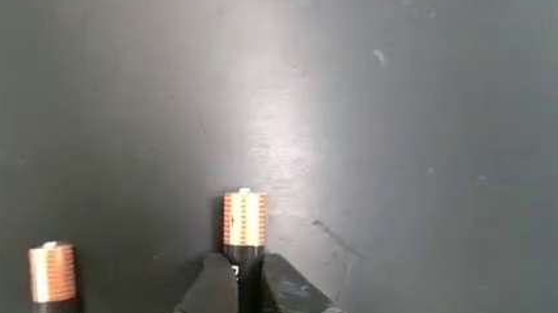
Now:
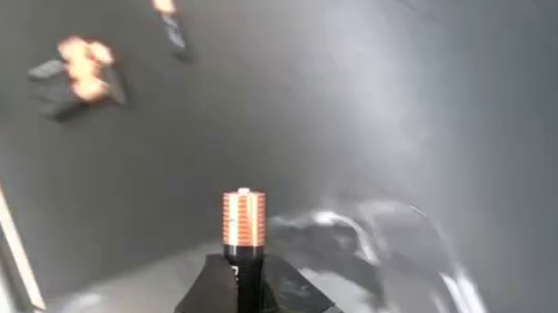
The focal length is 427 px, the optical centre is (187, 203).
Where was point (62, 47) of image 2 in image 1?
out of view
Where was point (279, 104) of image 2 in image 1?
out of view
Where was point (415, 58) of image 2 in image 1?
out of view
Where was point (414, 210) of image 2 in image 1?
out of view
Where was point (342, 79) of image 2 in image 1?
out of view
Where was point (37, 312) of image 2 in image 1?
out of view
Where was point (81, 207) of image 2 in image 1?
out of view
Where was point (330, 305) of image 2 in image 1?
on the gripper
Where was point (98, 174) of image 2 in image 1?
out of view
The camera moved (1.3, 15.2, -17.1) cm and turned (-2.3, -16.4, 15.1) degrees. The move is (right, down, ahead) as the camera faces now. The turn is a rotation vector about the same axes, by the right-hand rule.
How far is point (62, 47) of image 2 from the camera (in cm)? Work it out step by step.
In image 1: out of view, so can't triangulate
Estimated depth ≈ 30.7 cm
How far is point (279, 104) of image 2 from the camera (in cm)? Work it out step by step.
In image 1: out of view, so can't triangulate
Estimated depth ≈ 27.3 cm
